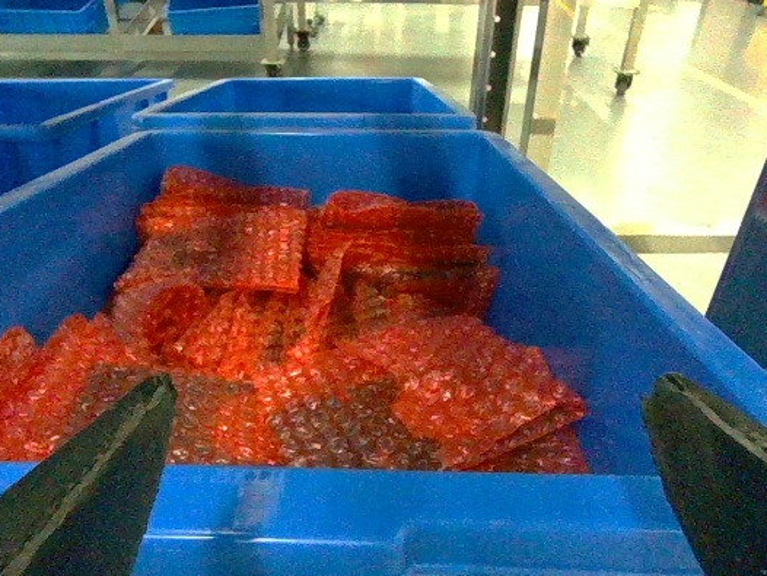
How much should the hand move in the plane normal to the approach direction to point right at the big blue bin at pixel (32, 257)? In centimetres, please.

It's 21.2 cm left and 11.3 cm down.

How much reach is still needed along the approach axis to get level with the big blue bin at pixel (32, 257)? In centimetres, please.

Something like 23.5 cm.

